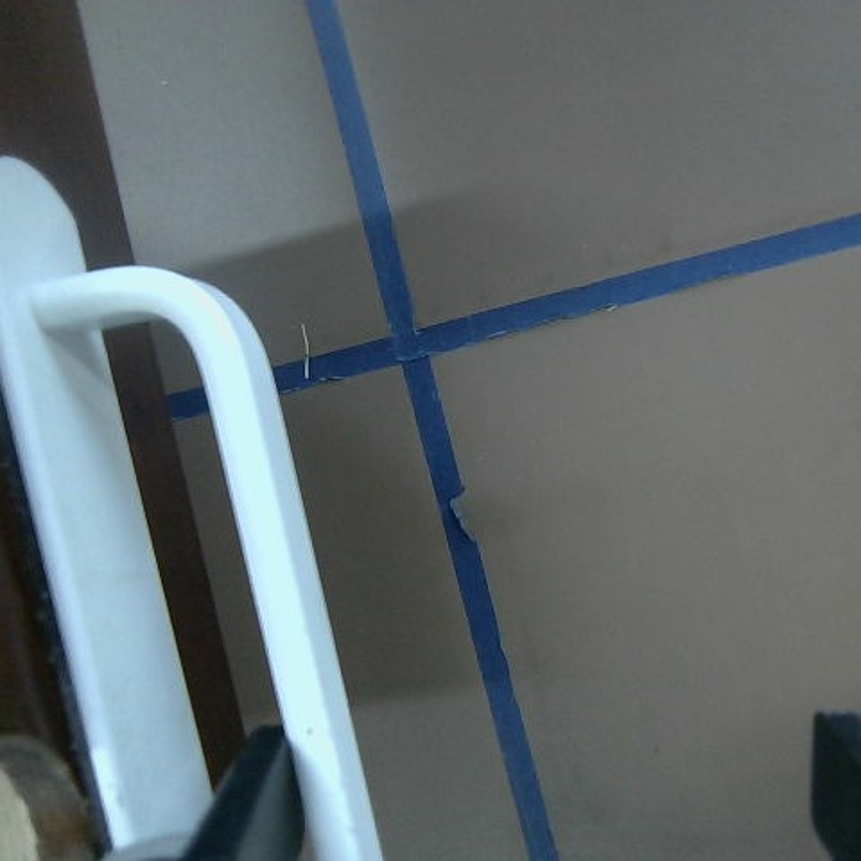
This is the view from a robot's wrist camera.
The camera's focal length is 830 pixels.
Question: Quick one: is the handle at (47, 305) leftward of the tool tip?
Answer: yes

